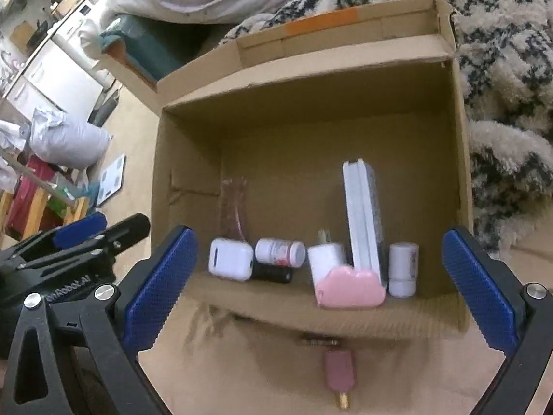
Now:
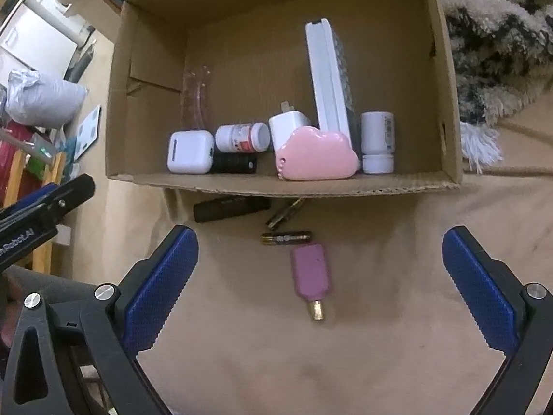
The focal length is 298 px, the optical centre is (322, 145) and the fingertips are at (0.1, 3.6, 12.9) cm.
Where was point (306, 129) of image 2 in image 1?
[342, 268]
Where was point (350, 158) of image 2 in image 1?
[378, 293]
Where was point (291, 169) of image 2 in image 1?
[328, 300]
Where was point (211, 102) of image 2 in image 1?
[247, 210]
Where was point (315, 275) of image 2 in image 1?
[343, 374]
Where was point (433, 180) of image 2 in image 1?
[446, 324]
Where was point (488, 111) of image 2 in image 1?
[502, 242]
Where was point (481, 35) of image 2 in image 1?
[503, 174]
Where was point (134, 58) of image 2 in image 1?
[174, 167]
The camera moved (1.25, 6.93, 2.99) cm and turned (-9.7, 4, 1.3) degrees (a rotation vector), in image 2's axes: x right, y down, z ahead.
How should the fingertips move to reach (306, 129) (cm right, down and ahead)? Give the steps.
Same point in image 1: (342, 268)
Lens distortion: too large to triangulate
Depth by eye ≈ 20.4 cm
Right of the camera = (x - centre x) · depth / focal length = (306 - 322) · 20.4 / 298 = -1.1 cm
Down from the camera = (y - centre y) · depth / focal length = (129 - 145) · 20.4 / 298 = -1.1 cm
From the fingertips = (right, down, depth) - fingertips = (-1.1, -1.1, 20.4) - (0.1, 3.6, 12.9) = (-1.2, -4.7, 7.5) cm
Would closing now pinch that exact spot? no
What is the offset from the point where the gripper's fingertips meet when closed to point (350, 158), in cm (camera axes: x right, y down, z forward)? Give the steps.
Same point in image 1: (378, 293)
Lens distortion: too large to triangulate
Depth by eye ≈ 20.2 cm
Right of the camera = (x - centre x) · depth / focal length = (350 - 322) · 20.2 / 298 = 1.9 cm
Down from the camera = (y - centre y) · depth / focal length = (158 - 145) · 20.2 / 298 = 0.9 cm
From the fingertips = (right, down, depth) - fingertips = (1.9, 0.9, 20.2) - (0.1, 3.6, 12.9) = (1.8, -2.7, 7.3) cm
Would closing now pinch that exact spot? no
